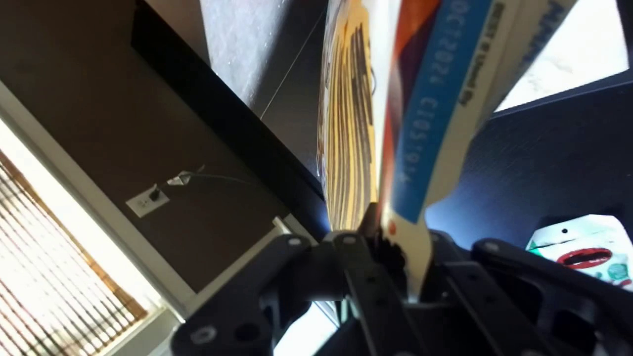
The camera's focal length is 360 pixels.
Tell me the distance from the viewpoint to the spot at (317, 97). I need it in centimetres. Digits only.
73
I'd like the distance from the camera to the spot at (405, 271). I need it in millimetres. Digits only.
100
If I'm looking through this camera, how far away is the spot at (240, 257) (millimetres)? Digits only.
1205
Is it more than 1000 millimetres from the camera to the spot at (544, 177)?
nope
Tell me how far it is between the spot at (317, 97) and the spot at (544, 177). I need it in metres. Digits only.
0.42
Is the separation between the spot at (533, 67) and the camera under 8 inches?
nope
